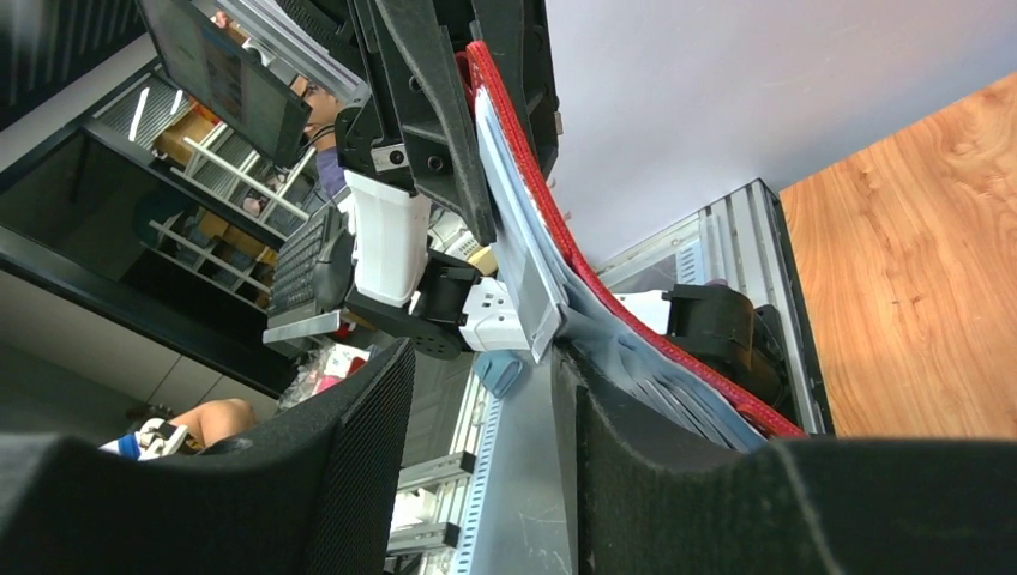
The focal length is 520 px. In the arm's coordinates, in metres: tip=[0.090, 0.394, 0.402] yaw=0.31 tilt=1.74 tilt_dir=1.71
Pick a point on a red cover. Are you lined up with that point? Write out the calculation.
Red cover: at (488, 74)
Where the gripper would land, going straight down: below the picture
Offset right in the picture ≈ 0.052 m
Offset up in the picture ≈ 0.023 m
Picture right, in the arm's axes = (cos(yaw), sin(yaw)) = (cos(0.31), sin(0.31)) = (0.952, 0.305)
Picture up, in the arm's axes = (-sin(yaw), cos(yaw)) = (-0.305, 0.952)
Move = offset right × picture right + offset up × picture up = 0.052 × (0.952, 0.305) + 0.023 × (-0.305, 0.952) = (0.042, 0.038) m
Target = tip + move = (0.090, 0.394) + (0.042, 0.038) = (0.132, 0.432) m
Length of the move = √(0.042² + 0.038²) = 0.057 m
Lined up (within 0.02 m)? 0.057 ≥ 0.02, so no
